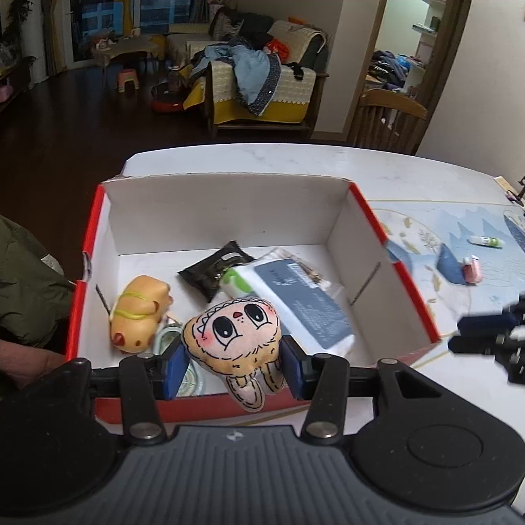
From this vantage point, how far off is the red-and-white cardboard box?
approx. 33.0 cm
Any idea how wide the yellow toy at (143,303) is?
approx. 4.5 cm
